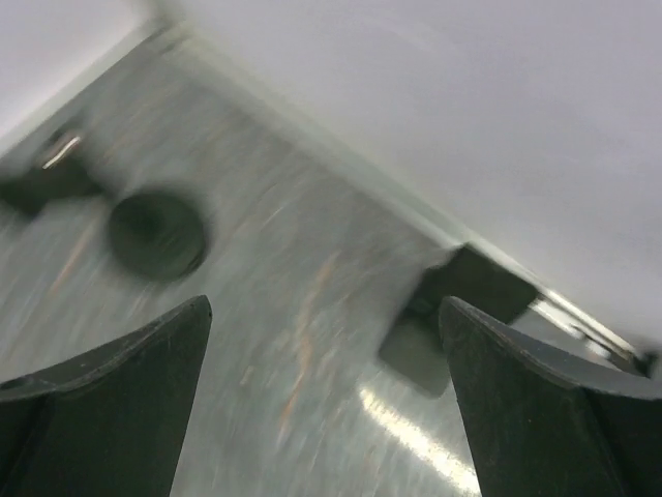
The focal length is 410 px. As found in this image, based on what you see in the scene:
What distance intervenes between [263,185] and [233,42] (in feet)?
0.621

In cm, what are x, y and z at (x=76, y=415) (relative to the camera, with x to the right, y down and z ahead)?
(-4.5, 2.9, 7.0)

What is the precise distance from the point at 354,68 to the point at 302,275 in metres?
0.209

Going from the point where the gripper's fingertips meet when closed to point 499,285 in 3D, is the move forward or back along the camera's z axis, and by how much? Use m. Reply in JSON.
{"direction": "forward", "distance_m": 0.133}

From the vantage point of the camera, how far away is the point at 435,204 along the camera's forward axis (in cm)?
48.9

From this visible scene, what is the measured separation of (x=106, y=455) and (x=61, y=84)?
553mm

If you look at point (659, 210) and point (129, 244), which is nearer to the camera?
point (659, 210)

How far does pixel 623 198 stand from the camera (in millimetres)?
306

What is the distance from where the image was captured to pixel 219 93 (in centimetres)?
48.7

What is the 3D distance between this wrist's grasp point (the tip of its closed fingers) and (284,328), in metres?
0.261

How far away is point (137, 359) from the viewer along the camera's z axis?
0.305 ft

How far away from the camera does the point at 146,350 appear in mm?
97

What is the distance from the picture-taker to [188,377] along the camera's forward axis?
126mm

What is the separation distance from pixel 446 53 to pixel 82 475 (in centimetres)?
32.9

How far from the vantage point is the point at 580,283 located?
0.422m

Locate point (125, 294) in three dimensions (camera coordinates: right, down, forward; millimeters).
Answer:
(-206, 46, 407)

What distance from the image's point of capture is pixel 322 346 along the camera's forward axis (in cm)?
39.5

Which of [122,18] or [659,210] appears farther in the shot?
[122,18]

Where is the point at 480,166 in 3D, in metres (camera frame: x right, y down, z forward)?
(0.144, -0.079, 0.383)

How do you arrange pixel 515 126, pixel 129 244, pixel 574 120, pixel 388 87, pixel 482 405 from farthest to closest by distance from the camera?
1. pixel 129 244
2. pixel 388 87
3. pixel 515 126
4. pixel 574 120
5. pixel 482 405

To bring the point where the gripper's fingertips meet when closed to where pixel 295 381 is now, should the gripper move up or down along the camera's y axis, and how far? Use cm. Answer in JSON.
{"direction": "down", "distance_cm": 10.5}

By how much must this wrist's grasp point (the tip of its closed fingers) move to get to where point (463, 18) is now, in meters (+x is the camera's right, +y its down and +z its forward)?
(0.094, -0.178, 0.124)

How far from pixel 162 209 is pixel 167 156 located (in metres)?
0.072

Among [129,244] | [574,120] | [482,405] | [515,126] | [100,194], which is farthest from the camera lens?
[100,194]

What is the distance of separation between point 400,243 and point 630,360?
0.282 m

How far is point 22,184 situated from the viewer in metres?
0.443

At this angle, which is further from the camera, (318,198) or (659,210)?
(318,198)
